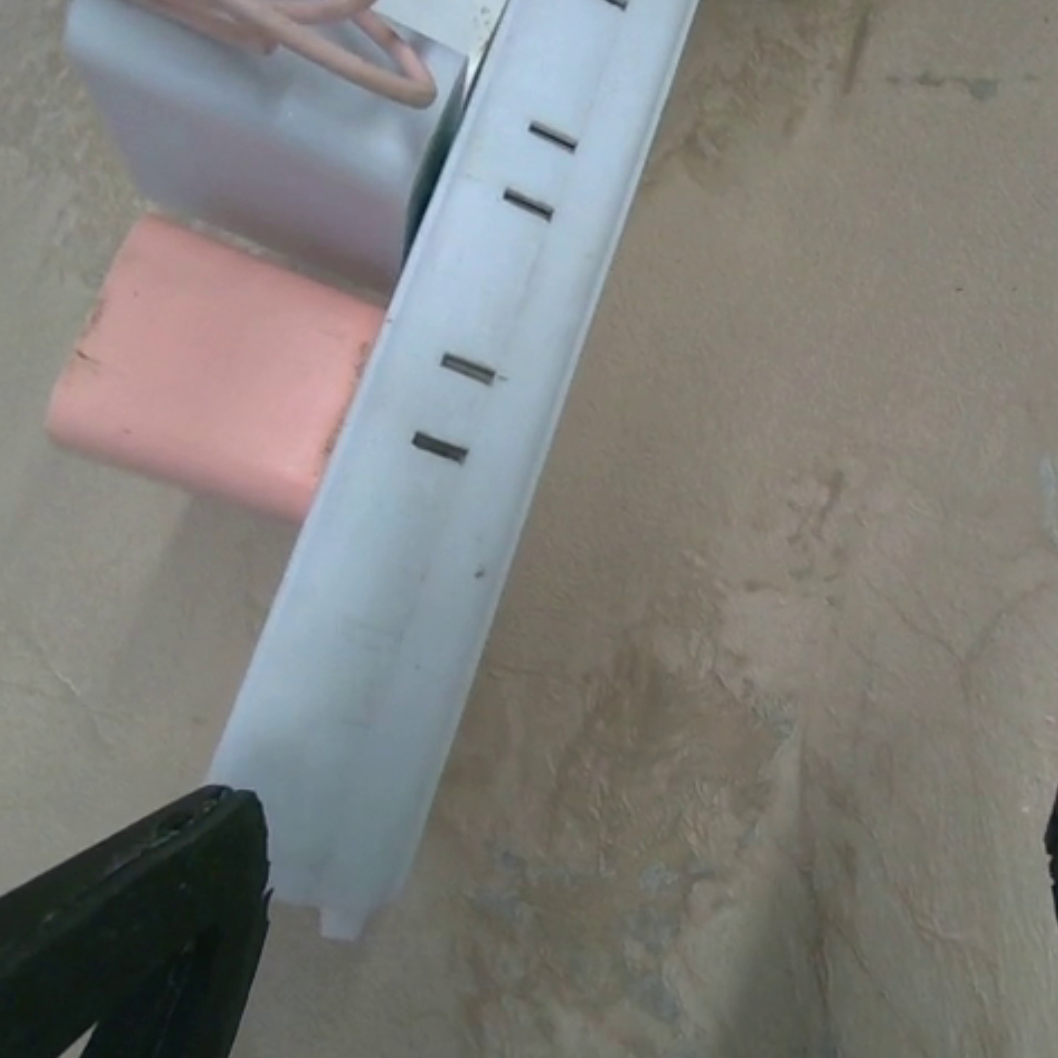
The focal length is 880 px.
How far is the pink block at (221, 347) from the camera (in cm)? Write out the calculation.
Real size: about 3.9 cm
Edges: (168, 480), (257, 258)
Size in the image = sqrt((257 - 168)^2 + (480 - 258)^2) = 239 px
Distance from the camera = focal length * real size / size in the image = 880 * 3.9 / 239 = 14.4 cm
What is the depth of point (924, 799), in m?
0.157
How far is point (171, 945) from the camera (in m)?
0.078
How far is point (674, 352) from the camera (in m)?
0.201
